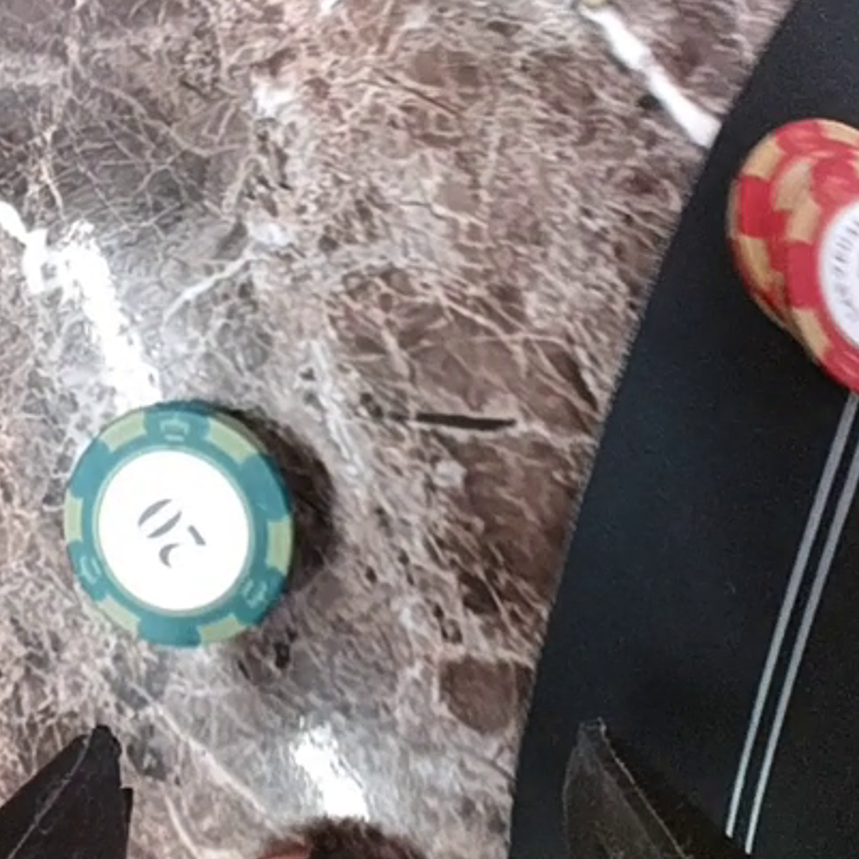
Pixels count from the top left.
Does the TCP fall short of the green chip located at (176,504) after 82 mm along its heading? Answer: No
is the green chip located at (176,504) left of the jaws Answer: Yes
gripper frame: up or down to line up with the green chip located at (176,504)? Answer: Up
